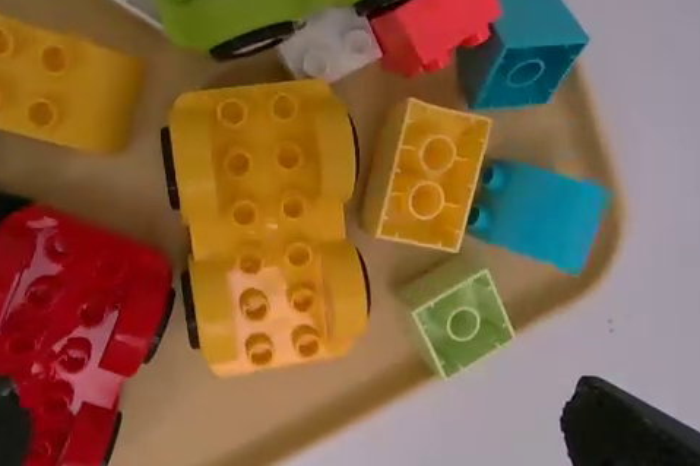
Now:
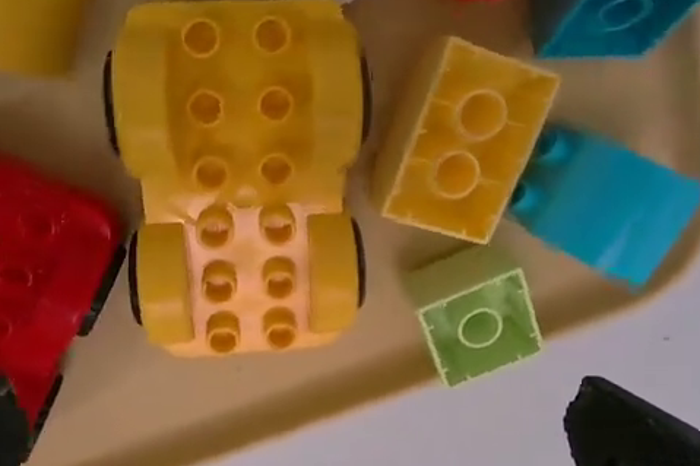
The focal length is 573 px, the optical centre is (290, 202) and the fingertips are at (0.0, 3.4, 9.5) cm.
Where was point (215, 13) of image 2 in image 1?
[240, 95]
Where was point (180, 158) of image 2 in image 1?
[222, 203]
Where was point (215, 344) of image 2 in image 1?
[255, 360]
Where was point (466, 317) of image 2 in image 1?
[451, 315]
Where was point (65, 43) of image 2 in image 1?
[124, 127]
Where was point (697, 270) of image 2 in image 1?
[621, 259]
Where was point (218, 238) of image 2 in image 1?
[252, 267]
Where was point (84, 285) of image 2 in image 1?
[147, 318]
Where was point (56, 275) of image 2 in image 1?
[124, 312]
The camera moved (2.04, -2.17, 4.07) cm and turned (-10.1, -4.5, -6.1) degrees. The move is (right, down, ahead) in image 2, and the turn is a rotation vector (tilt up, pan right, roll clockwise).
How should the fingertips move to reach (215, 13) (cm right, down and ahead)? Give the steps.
Match in image 1: (240, 95)
Lens distortion: small
Without the rotation = (240, 95) rotated by (10.1, 4.5, 6.1) degrees = (302, -16)
Parallax in x = 302 - 215 = 87 px
Pixels from centre = 302 - 290 = 12 px
Depth = (focal length * move right - pixels from centre * move ahead) / parallax = (573 * 2.04 - 12 * 4.07) / 87 = (1168.92 - 48.84) / 87 = 1120.08 / 87 = 12.9 cm
Right of the camera = (x - centre x) * depth / focal length = (215 - 290) * 12.9 / 573 = -1.7 cm
Down from the camera = (y - centre y) * depth / focal length = (13 - 202) * 12.9 / 573 = -4.3 cm
From the fingertips = (right, down, depth) - fingertips = (-1.7, -4.3, 12.9) - (0.0, 3.4, 9.5) = (-1.7, -7.7, 3.4) cm
Would the fingertips close on that exact spot? no
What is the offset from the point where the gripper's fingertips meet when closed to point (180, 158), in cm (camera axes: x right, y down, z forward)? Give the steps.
Match in image 1: (222, 203)
Lens distortion: small
Without the rotation = (222, 203) rotated by (10.1, 4.5, 6.1) degrees = (272, 96)
Parallax in x = 272 - 180 = 92 px
Pixels from centre = 272 - 290 = -18 px
Depth = (focal length * move right - pixels from centre * move ahead) / parallax = (573 * 2.04 - (-18) * 4.07) / 92 = (1168.92 - (-73.26)) / 92 = 1242.18 / 92 = 13.5 cm
Right of the camera = (x - centre x) * depth / focal length = (180 - 290) * 13.5 / 573 = -2.6 cm
Down from the camera = (y - centre y) * depth / focal length = (158 - 202) * 13.5 / 573 = -1.0 cm
From the fingertips = (right, down, depth) - fingertips = (-2.6, -1.0, 13.5) - (0.0, 3.4, 9.5) = (-2.6, -4.4, 4.0) cm
Would the fingertips close on that exact spot? no
